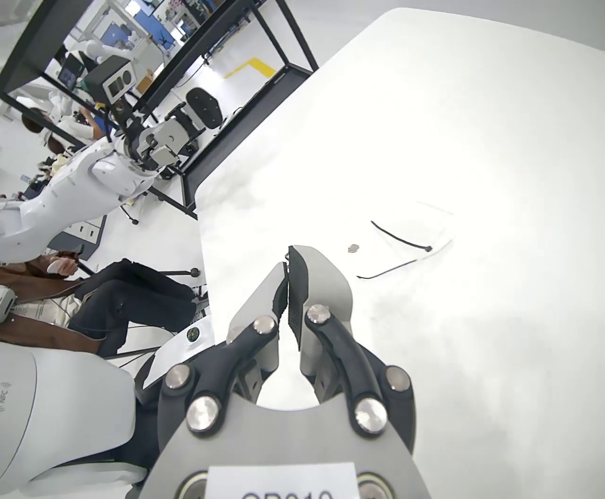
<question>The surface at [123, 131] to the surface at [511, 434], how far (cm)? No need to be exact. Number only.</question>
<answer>58</answer>
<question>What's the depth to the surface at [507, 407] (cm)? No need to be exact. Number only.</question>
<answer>15</answer>
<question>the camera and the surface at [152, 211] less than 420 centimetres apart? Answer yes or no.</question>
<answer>Yes</answer>
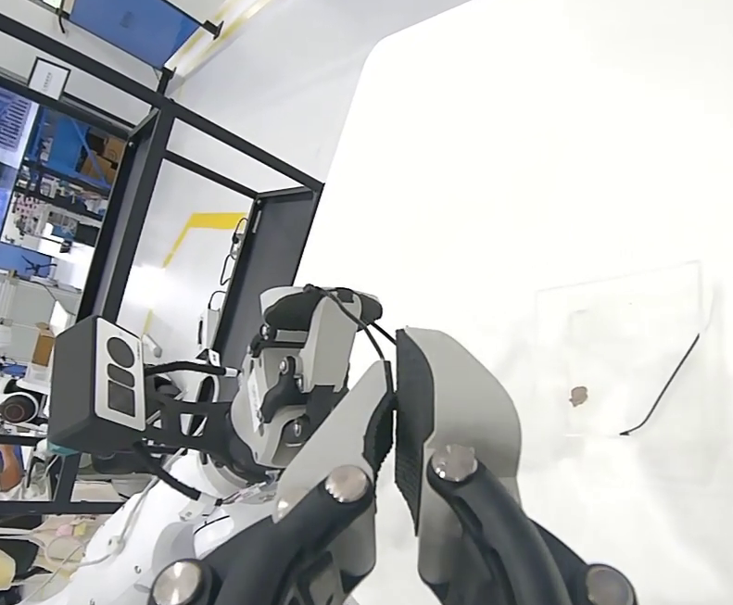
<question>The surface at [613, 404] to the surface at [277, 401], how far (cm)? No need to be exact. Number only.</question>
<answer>20</answer>
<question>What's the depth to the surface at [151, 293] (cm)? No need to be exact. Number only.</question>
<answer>326</answer>
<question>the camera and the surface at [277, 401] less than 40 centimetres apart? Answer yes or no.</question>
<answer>Yes</answer>
